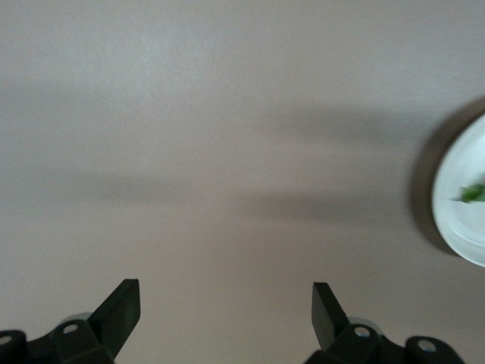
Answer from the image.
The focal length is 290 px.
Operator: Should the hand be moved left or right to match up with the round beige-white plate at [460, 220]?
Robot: I'm going with right.
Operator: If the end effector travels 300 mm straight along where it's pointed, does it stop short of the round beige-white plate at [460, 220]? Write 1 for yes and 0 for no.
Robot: 0
